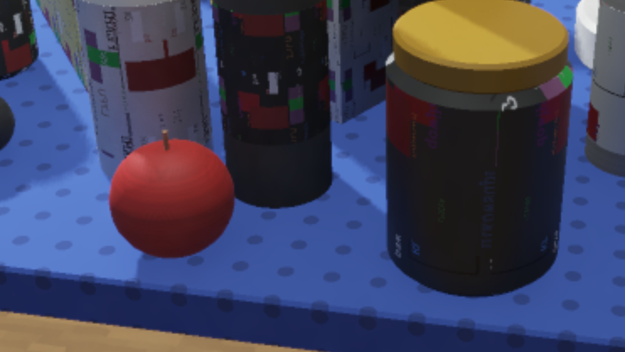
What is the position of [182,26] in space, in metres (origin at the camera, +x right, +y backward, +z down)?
(-0.069, -0.593, -0.081)

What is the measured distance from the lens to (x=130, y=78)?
597 mm

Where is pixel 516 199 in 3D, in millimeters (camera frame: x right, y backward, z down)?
(94, -494, 11)

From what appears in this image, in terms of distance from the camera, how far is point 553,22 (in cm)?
49.9

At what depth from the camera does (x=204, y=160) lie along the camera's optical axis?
1.799 feet

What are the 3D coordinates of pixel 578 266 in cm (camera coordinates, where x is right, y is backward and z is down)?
(13.6, -54.6, 4.7)

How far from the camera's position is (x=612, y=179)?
616mm

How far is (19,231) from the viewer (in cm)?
59.7

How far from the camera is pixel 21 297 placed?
1.891 ft

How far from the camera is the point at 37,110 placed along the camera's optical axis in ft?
2.35

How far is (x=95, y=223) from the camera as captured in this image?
60.1 cm

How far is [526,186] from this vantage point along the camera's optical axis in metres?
0.49
